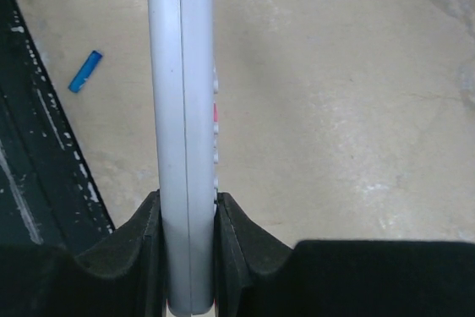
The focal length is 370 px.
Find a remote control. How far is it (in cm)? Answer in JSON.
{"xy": [177, 41], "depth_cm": 9.2}
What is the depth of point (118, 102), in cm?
34.0
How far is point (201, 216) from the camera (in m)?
0.108
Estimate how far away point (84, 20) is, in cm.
34.5
